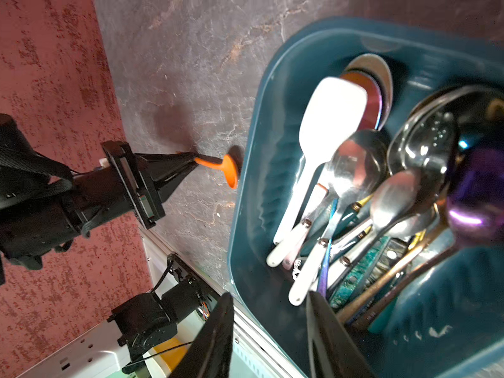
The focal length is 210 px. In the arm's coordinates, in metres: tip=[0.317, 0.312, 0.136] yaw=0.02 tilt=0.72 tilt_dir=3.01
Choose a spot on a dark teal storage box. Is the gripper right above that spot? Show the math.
Dark teal storage box: at (259, 197)
Where the gripper would land: (359, 212)
Error right in the image ~ -0.077 m
Error up in the image ~ 0.004 m
Image right, in the arm's axes = (cos(yaw), sin(yaw)) = (cos(0.02), sin(0.02)) = (1.000, 0.020)
Image up, in the arm's axes = (-sin(yaw), cos(yaw)) = (-0.020, 1.000)
Move = error right * image right + error up * image up = -0.077 * (1.000, 0.020) + 0.004 * (-0.020, 1.000) = (-0.077, 0.002) m
Goal = tip + move = (0.317, 0.312) + (-0.077, 0.002) = (0.240, 0.314) m
Length of the move = sqrt((-0.077)**2 + 0.002**2) = 0.077 m
Lined up (within 0.02 m)? 0.077 >= 0.02, so no
